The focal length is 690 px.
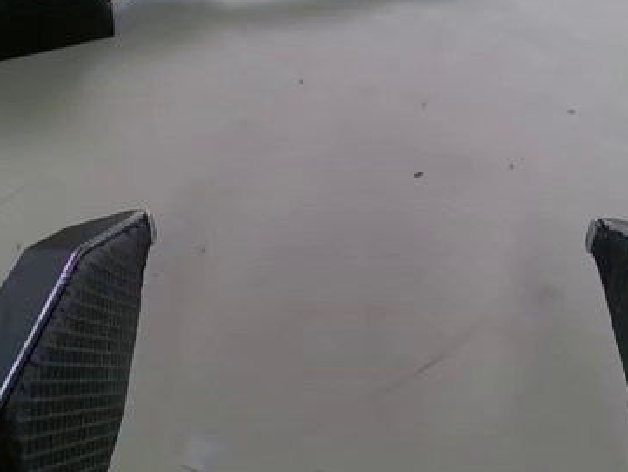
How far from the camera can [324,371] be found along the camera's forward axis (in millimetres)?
121

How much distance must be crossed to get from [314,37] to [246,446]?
0.096 m

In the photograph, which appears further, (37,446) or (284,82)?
(284,82)

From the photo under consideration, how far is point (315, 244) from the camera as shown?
133 millimetres

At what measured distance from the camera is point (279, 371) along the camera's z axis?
4.77 inches

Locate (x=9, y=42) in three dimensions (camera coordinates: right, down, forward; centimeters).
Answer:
(-7.4, -4.7, 16.3)

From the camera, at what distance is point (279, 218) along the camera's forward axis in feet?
0.449

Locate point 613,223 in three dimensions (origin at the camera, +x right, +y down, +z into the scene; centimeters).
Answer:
(4.4, -0.2, 10.2)

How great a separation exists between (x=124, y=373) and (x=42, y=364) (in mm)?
28

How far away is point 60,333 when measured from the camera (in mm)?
69

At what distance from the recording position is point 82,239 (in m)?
0.083

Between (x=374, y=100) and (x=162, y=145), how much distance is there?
48 millimetres

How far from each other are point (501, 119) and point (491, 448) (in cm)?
7.1

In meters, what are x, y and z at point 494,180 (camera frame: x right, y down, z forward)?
(0.036, -0.011, 0.139)

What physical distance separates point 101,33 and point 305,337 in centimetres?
9.5

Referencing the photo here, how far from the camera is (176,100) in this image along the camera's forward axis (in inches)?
6.11

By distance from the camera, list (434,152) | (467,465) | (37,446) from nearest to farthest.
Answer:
(37,446), (467,465), (434,152)

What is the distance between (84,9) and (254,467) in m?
0.113

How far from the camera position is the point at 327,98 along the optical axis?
153 mm

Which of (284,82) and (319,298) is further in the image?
(284,82)

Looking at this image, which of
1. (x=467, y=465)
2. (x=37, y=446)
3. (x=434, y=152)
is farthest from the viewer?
(x=434, y=152)

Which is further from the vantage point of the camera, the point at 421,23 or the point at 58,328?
the point at 421,23

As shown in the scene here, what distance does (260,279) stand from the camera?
0.129m
